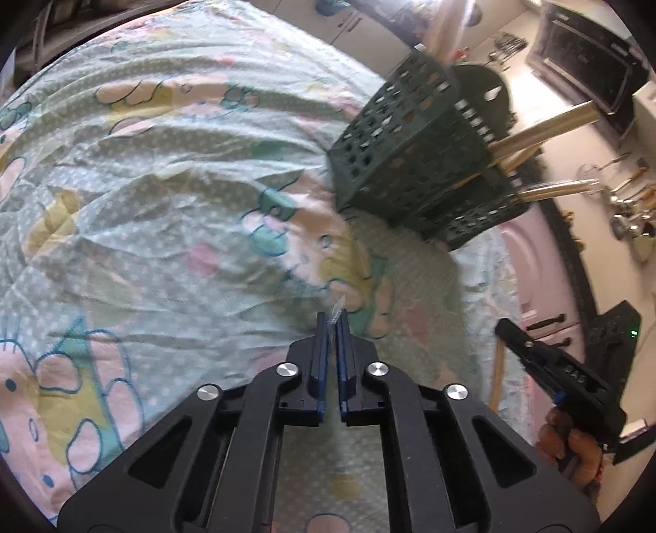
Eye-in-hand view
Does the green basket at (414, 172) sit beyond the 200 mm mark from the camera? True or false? False
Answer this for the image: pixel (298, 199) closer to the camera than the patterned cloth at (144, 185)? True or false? False
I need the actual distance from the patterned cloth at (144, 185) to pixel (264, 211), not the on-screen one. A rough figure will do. 71 mm
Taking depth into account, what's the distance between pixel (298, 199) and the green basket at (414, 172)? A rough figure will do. 80 mm
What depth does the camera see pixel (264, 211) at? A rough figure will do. 139 mm
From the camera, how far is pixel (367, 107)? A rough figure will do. 167 mm
